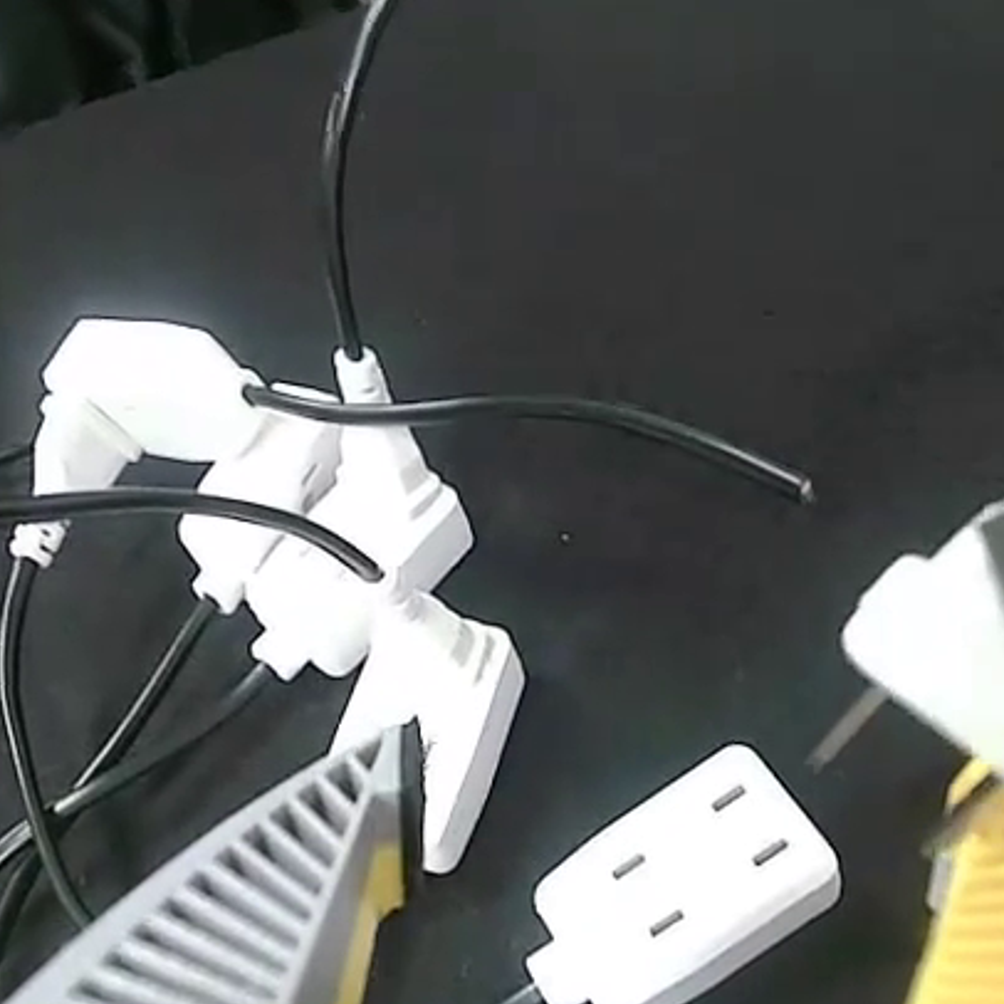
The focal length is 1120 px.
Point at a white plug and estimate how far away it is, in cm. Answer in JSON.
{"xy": [973, 678], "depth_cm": 10.4}
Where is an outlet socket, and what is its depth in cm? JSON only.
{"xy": [683, 891], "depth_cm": 20.1}
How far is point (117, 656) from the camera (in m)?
0.274
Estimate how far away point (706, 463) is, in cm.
27.3
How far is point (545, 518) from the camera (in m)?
0.273
